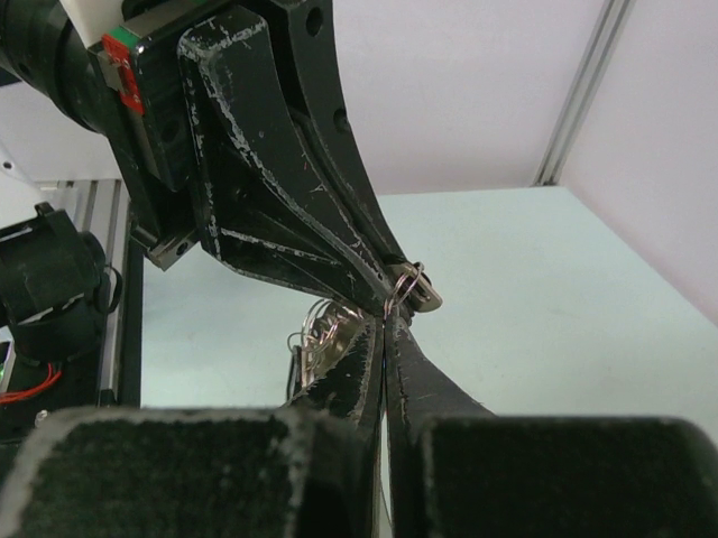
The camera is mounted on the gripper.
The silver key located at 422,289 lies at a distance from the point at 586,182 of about 0.77 m.
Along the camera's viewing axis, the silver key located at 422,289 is 0.18 m out.
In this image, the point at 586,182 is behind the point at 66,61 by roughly 0.67 m.
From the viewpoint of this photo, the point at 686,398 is 0.52 m away.
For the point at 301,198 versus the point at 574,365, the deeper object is the point at 574,365.
